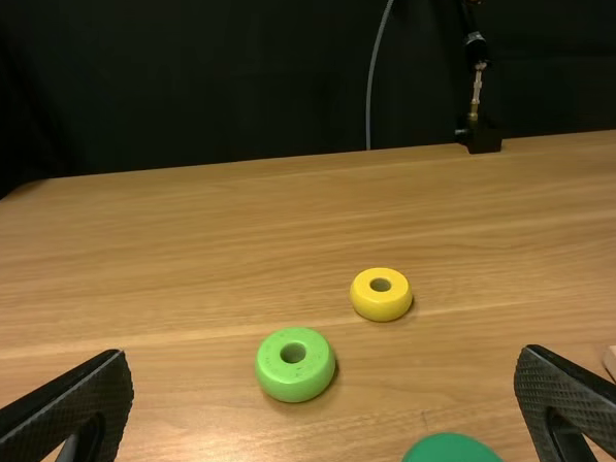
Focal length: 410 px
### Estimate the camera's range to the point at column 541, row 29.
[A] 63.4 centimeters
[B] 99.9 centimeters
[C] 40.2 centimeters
[A]

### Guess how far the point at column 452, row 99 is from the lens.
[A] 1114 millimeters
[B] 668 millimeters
[B]

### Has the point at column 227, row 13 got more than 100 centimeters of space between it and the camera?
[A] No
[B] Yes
[A]

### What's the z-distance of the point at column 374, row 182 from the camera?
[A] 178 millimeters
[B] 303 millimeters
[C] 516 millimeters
[C]

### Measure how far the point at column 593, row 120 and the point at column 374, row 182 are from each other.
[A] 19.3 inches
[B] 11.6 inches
[A]

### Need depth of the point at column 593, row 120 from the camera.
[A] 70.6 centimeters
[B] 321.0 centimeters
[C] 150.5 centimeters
[A]

